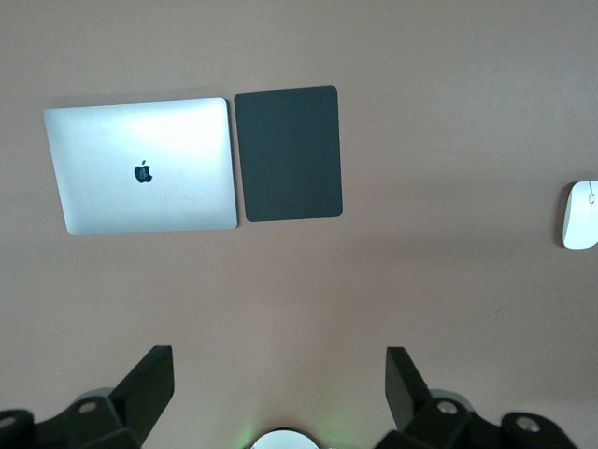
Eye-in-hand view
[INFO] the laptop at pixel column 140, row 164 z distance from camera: 60 cm
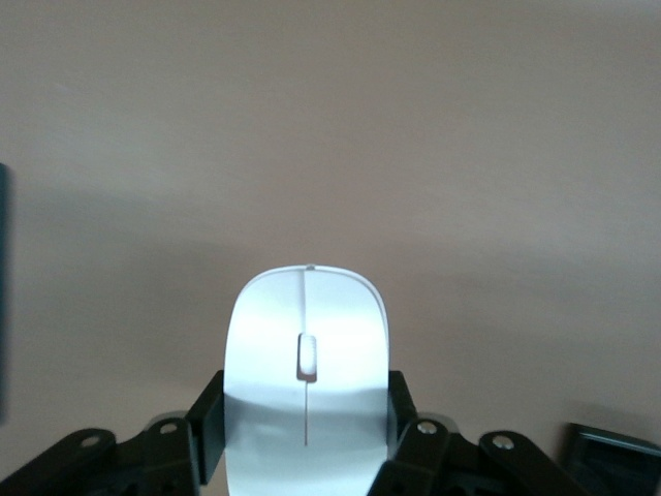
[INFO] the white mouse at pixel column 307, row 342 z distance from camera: 13 cm
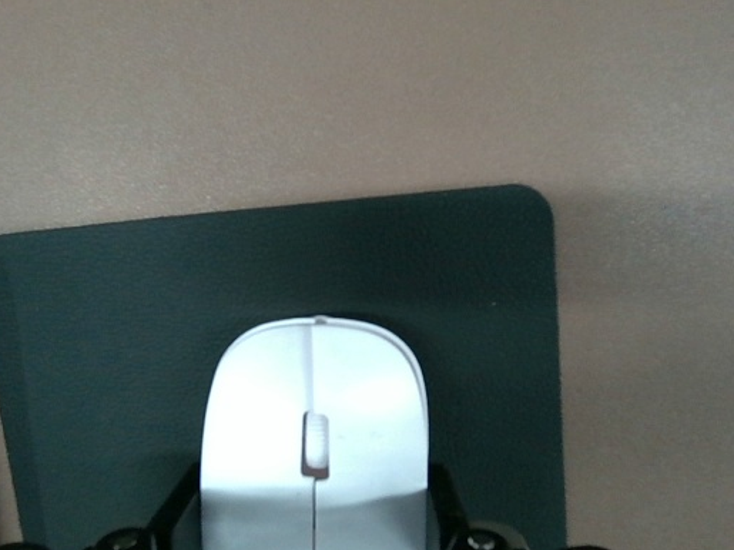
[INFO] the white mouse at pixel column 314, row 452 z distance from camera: 13 cm
